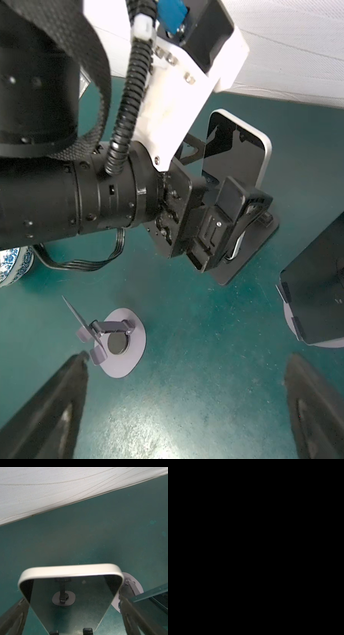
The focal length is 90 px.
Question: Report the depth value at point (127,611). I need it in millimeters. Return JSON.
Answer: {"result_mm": 90}

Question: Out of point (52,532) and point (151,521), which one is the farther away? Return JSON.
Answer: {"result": "point (151,521)"}

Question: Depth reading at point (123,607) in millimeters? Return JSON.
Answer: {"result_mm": 95}

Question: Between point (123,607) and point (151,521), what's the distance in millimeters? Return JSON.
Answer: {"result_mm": 294}

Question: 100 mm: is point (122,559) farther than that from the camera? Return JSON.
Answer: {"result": true}

